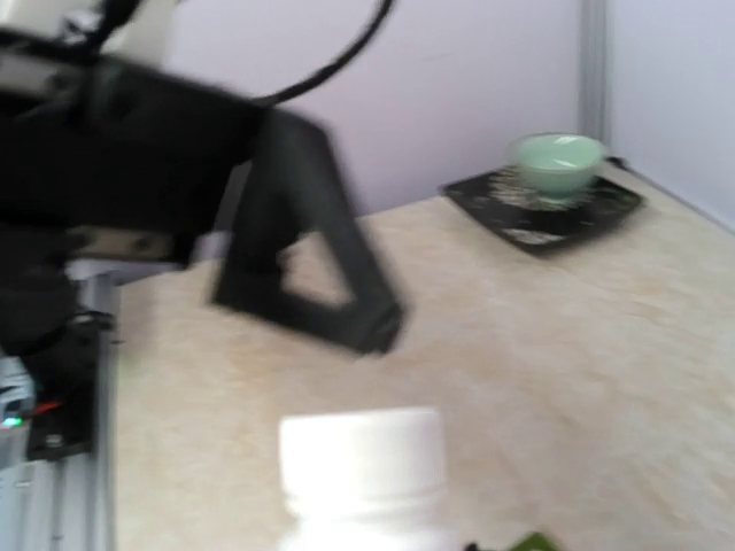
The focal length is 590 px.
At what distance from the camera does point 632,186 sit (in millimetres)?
751

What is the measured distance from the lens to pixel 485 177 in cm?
77.8

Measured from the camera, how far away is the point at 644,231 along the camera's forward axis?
25.64 inches

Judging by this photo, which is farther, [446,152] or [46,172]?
[446,152]

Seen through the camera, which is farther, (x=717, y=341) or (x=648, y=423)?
(x=717, y=341)

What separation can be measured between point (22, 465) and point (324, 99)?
1.760 ft

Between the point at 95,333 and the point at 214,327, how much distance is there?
5.50 inches

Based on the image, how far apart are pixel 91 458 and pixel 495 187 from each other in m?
0.579

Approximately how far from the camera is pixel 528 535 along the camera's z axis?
0.339 meters

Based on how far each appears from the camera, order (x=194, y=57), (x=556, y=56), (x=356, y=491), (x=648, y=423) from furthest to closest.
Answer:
(x=556, y=56), (x=194, y=57), (x=648, y=423), (x=356, y=491)

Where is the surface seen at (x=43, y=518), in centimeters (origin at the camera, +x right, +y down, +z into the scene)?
(-25.5, 19.4, 41.4)

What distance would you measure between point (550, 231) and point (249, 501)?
44.5cm

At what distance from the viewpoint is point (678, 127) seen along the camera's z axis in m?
0.708

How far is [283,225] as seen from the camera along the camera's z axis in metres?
0.172

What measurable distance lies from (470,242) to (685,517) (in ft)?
1.301

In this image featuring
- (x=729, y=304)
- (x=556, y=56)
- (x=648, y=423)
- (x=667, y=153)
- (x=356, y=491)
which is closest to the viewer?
(x=356, y=491)

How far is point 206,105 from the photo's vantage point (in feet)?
0.506

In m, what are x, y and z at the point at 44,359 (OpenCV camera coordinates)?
(-0.292, 0.077, 0.496)

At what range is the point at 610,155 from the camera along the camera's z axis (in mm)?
866

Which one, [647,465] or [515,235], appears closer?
[647,465]

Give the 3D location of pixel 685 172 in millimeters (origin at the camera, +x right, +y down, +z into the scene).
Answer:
(433, -138, 720)

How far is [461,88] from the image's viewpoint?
0.783 metres

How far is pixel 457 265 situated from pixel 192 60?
0.387 meters
